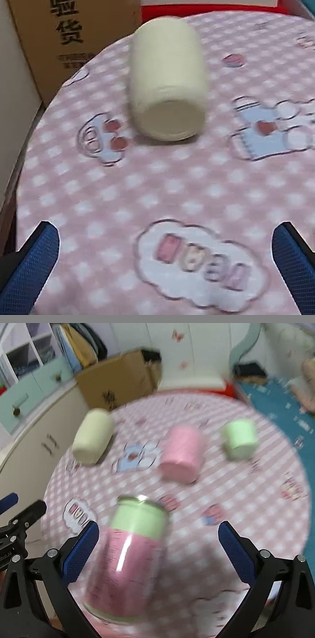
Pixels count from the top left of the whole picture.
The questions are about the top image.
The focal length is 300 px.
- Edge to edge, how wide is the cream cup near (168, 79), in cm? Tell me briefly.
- The real-world width of the cream cup near (168, 79) is close to 7.0 cm.
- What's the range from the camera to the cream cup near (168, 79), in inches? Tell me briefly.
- From the viewpoint of this photo, the cream cup near (168, 79) is 9.0 in away.
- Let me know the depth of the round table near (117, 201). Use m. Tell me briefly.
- The depth of the round table near (117, 201) is 0.232 m.
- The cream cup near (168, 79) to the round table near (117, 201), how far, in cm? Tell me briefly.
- The cream cup near (168, 79) and the round table near (117, 201) are 10.3 cm apart.
